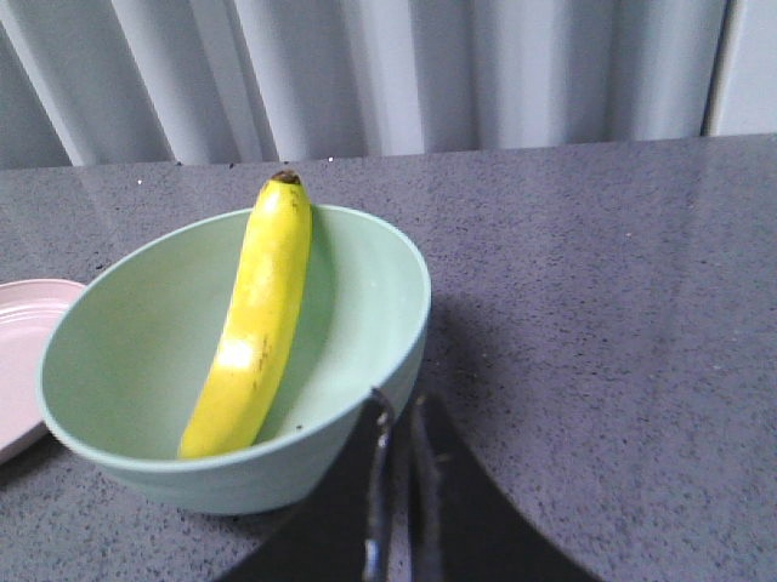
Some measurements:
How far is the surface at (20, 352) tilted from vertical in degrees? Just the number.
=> 87
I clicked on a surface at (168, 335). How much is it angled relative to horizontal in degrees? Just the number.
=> 63
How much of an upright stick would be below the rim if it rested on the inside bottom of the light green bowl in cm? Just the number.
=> 9
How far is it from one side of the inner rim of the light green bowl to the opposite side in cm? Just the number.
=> 18
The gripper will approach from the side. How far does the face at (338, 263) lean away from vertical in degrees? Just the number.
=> 17
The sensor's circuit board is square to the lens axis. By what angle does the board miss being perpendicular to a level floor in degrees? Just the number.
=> 38
